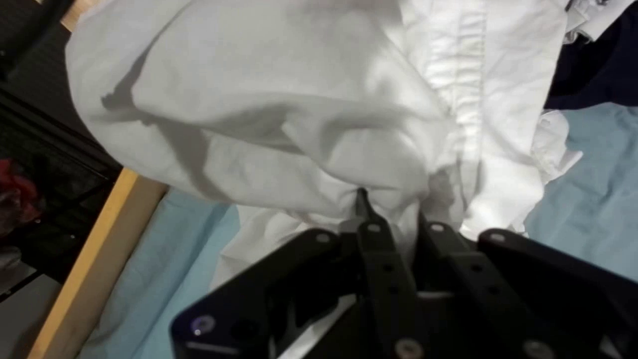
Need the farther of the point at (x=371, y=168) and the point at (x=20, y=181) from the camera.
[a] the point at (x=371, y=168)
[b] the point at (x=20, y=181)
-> [b] the point at (x=20, y=181)
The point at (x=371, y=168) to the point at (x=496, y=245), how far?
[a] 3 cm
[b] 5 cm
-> [b] 5 cm
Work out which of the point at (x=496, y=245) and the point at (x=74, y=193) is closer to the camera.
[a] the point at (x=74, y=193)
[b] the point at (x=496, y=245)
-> [b] the point at (x=496, y=245)
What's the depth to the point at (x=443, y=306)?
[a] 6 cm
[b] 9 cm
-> [b] 9 cm
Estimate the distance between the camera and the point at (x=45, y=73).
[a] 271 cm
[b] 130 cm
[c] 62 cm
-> [b] 130 cm
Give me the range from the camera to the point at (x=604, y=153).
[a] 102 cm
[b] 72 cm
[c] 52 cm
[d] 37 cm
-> [c] 52 cm
